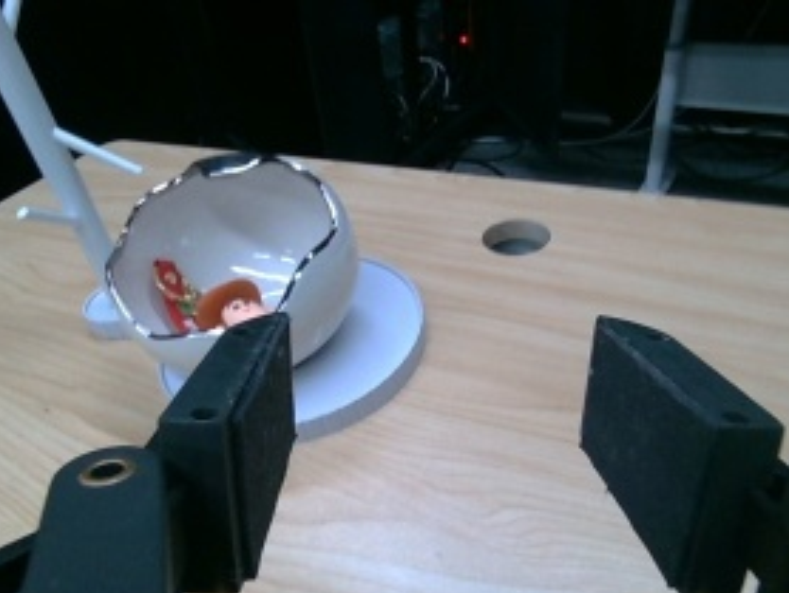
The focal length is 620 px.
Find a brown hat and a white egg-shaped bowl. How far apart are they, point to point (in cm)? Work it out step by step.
Brown hat: at (234, 290), depth: about 35.9 cm
White egg-shaped bowl: at (242, 219), depth: about 38.9 cm
Gap across the image: about 4.7 cm
Depth gap = 38.9 - 35.9 = 3.0 cm
Straight-line distance = sqrt(gap across the image^2 + depth gap^2) = sqrt(4.7^2 + 3.0^2) = 5.6 cm
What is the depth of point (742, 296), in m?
0.371
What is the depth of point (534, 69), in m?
1.549
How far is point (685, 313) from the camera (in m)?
0.367
